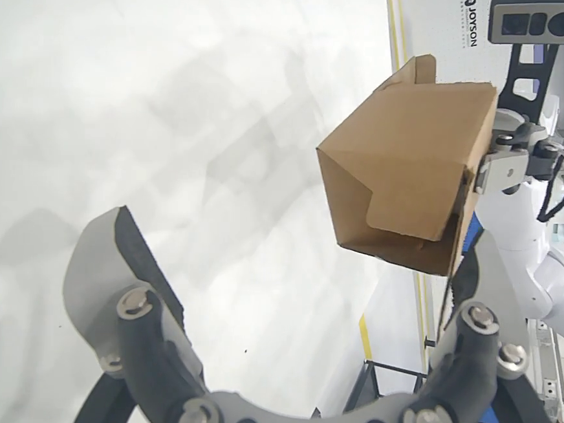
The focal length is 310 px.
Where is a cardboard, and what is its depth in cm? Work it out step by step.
Pixel: (400, 165)
Edge pixels: (329, 133), (475, 179)
Apparent size = √((475 − 329)² + (179 − 133)²) = 153 px
True size ≈ 8.3 cm
Depth = focal length × true size / apparent size = 310 × 8.3 / 153 = 16.8 cm
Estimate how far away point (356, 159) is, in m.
0.168
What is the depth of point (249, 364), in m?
0.289
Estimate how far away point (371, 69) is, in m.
0.532
